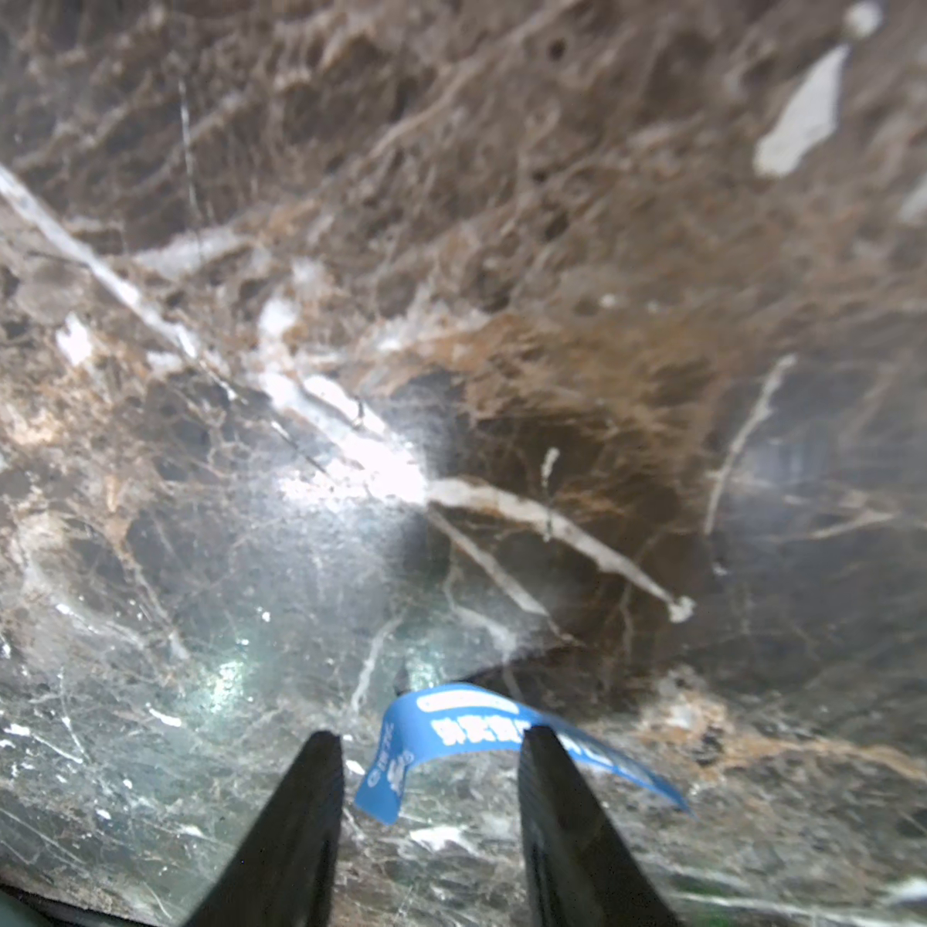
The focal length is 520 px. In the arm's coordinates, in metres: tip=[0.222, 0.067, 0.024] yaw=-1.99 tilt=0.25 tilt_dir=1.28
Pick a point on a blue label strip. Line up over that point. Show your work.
Blue label strip: at (450, 719)
Going straight down, the gripper lands at: (453, 676)
Gap right in the picture: about 0.000 m
Gap up in the picture: about -0.013 m
Picture right, in the arm's axes = (cos(yaw), sin(yaw)) = (cos(-1.99), sin(-1.99)) = (-0.407, -0.913)
Picture up, in the arm's axes = (-sin(yaw), cos(yaw)) = (0.913, -0.407)
Move = gap right * picture right + gap up * picture up = 0.000 * (-0.407, -0.913) + (-0.013) * (0.913, -0.407) = (-0.012, 0.005) m
New position = tip + move = (0.222, 0.067) + (-0.012, 0.005) = (0.210, 0.072) m
Distance to move = sqrt((-0.012)^2 + 0.005^2) = 0.013 m
Lined up before the move (within 0.02 m)? 0.013 < 0.02, so yes
